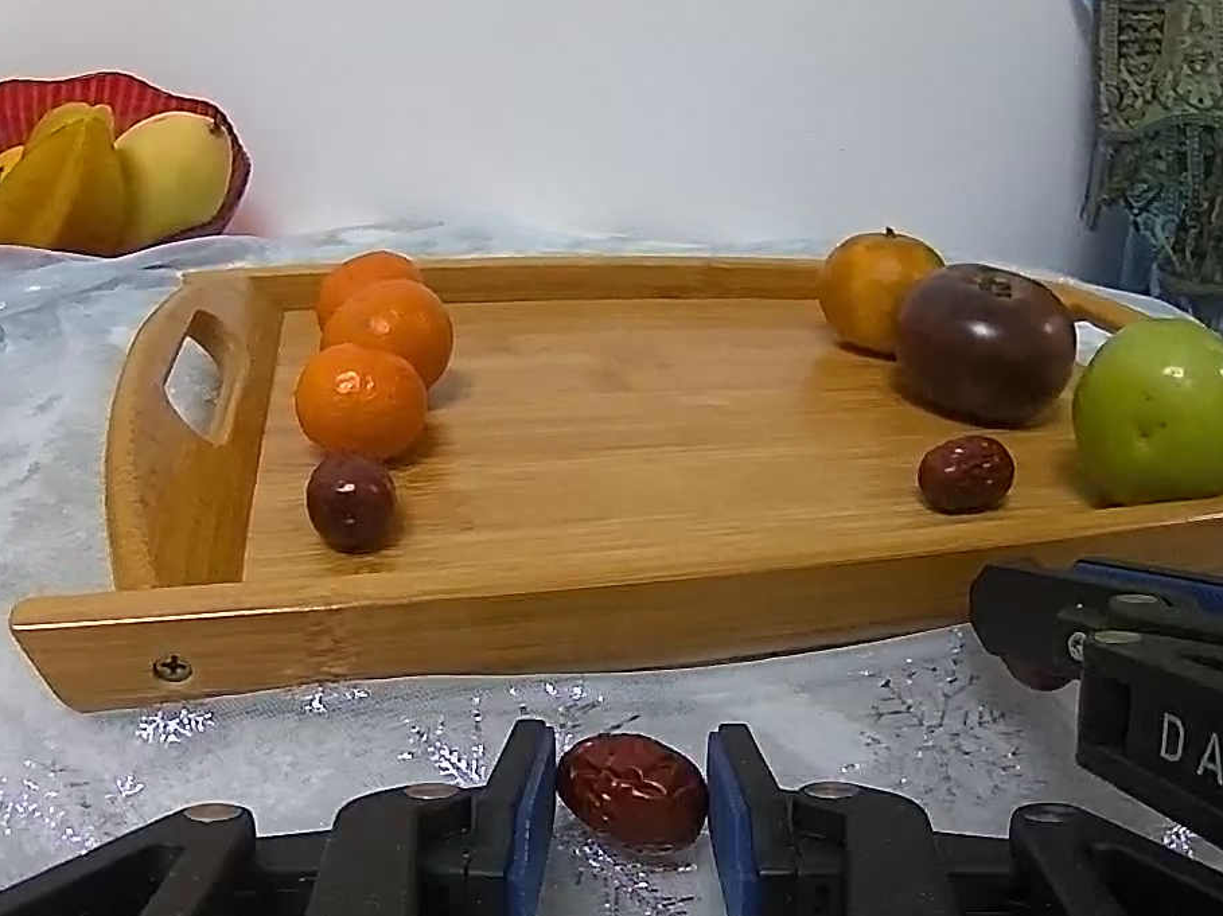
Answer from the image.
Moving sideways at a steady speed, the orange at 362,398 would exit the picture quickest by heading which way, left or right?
Left
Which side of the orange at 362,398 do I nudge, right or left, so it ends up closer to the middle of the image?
Left
